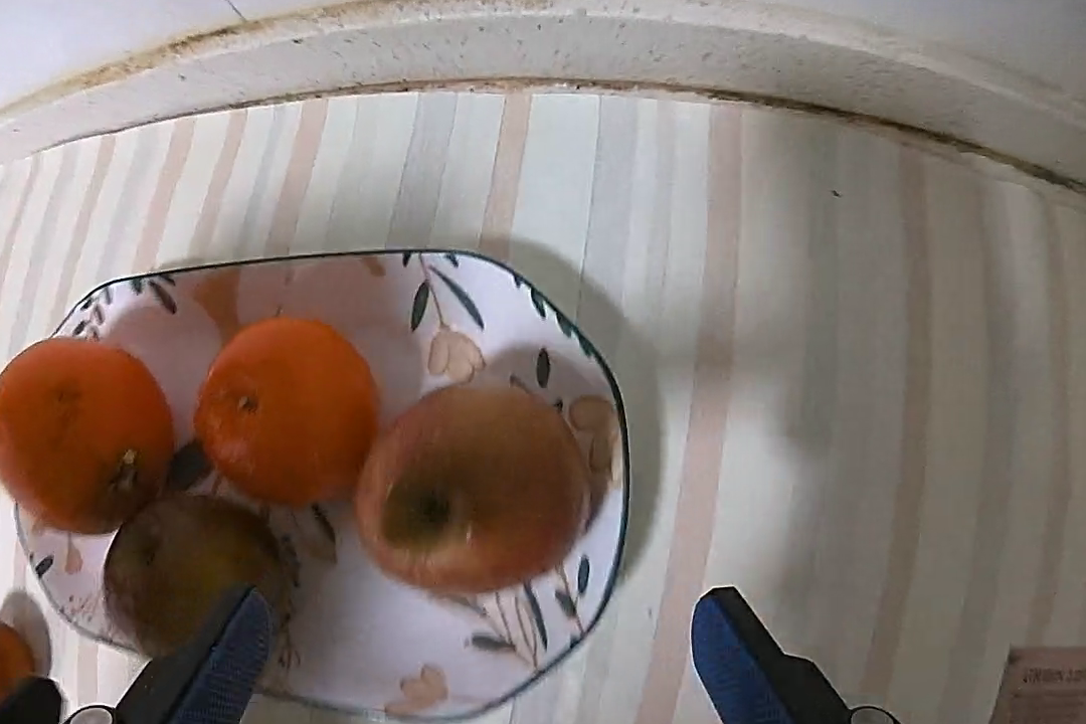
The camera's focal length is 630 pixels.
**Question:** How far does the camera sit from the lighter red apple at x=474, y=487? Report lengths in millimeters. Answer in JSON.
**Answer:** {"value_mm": 147}

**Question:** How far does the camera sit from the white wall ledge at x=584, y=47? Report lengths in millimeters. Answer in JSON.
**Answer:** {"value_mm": 204}

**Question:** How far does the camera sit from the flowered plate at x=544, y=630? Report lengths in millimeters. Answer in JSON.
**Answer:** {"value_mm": 185}

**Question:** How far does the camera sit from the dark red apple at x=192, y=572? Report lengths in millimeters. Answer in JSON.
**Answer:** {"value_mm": 173}

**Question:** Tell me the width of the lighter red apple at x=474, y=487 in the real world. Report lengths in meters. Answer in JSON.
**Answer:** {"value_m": 0.061}

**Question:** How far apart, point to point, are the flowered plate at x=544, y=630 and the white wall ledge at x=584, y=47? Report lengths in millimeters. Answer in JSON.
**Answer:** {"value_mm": 210}

